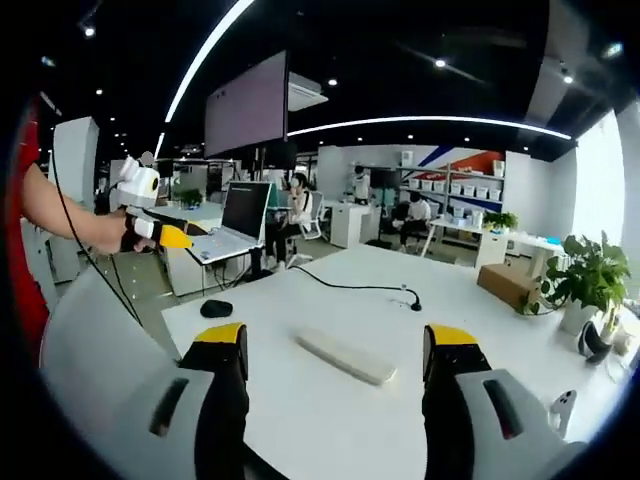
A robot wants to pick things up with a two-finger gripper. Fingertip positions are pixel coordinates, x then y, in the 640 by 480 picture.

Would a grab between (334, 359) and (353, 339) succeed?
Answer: No

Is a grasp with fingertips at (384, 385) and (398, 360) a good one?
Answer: No

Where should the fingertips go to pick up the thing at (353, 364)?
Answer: [[331, 364], [354, 344]]

